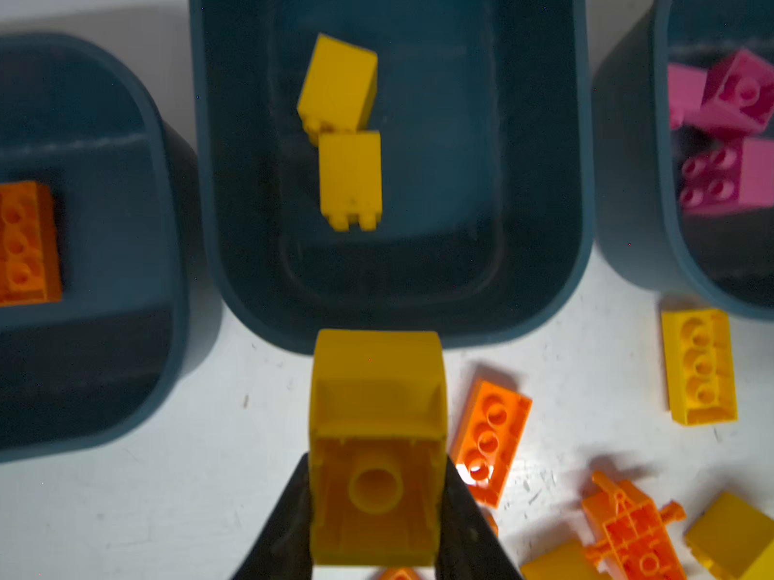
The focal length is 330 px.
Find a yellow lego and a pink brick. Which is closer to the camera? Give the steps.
Yellow lego: pixel (377, 454), depth ~ 7.4 cm
Pink brick: pixel (731, 176), depth ~ 17.3 cm
Compare the depths: 7.4 < 17.3
Closer: yellow lego
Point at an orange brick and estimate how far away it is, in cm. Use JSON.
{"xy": [19, 228], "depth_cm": 18.6}
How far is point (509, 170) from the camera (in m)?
0.192
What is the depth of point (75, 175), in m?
0.196
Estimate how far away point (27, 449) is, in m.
0.135
